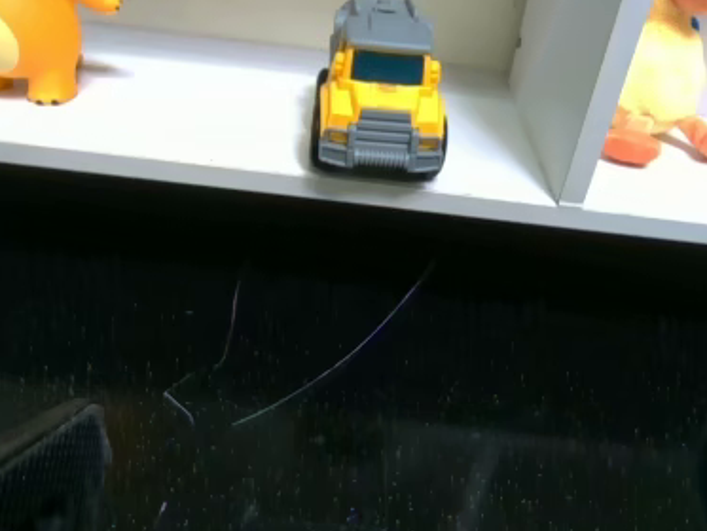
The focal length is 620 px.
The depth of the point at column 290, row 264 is 390 millimetres.
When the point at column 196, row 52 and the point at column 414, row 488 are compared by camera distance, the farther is the point at column 196, row 52.
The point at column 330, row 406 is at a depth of 298 millimetres.
